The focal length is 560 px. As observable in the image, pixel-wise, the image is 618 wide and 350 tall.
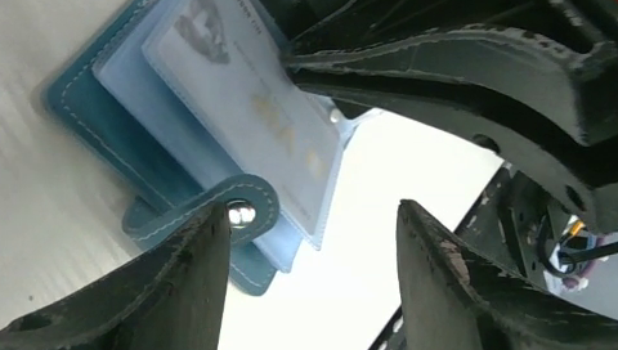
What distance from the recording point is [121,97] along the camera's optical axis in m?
0.15

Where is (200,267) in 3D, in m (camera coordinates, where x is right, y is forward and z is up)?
(-0.021, 0.111, -0.018)

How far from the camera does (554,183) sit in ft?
0.48

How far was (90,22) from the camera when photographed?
0.515 ft

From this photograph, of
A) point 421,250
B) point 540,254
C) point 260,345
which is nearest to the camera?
point 421,250

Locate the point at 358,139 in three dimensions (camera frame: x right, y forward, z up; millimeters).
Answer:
(22, 246, 16)

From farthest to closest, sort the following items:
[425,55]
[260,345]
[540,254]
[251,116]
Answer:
[540,254] > [260,345] > [251,116] > [425,55]

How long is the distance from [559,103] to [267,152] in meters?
0.10

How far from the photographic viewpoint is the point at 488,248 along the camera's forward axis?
336 mm

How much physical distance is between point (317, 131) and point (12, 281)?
0.368ft

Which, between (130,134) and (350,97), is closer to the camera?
(130,134)

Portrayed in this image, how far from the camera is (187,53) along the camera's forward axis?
16.4 cm

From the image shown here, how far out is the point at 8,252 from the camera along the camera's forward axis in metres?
0.14

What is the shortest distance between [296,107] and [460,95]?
6.3 cm

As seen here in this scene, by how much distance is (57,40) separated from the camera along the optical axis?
151 mm

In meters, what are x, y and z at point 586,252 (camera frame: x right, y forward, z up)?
(0.215, 0.429, -0.060)

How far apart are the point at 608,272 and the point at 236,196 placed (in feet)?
1.53

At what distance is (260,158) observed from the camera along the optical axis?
0.596 feet

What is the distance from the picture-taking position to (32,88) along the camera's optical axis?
0.15m

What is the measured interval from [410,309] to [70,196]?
9.7cm

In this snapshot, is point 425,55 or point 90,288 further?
point 425,55

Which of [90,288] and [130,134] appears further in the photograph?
[130,134]
